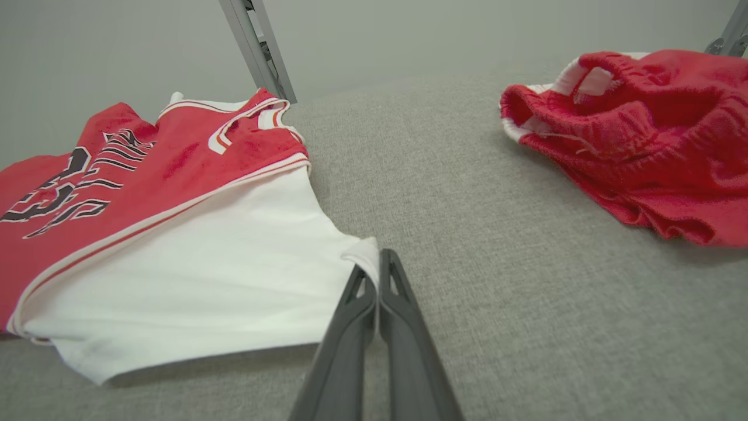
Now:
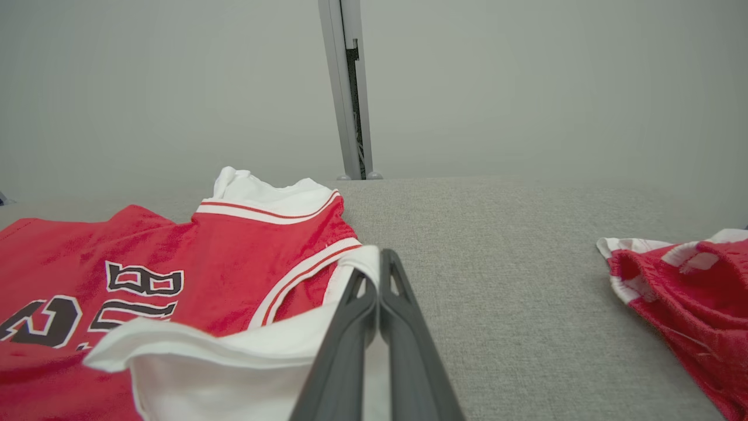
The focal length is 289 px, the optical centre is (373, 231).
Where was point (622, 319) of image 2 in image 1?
[518, 161]
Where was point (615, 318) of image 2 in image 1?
[511, 161]
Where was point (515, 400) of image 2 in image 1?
[399, 250]
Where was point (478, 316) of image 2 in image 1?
[369, 188]
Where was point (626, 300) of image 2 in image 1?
[517, 138]
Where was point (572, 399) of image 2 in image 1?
[459, 236]
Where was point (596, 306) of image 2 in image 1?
[492, 155]
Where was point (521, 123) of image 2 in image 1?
[442, 29]
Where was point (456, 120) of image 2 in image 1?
[374, 37]
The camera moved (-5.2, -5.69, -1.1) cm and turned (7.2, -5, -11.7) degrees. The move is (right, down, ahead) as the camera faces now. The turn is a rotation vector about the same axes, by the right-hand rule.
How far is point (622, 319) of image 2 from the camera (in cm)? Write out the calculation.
Same point in image 1: (518, 161)
Lens distortion: too large to triangulate
Depth by eye ≈ 17.8 cm
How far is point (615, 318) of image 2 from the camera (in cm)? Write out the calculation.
Same point in image 1: (511, 161)
Lens distortion: too large to triangulate
Depth by eye ≈ 17.9 cm
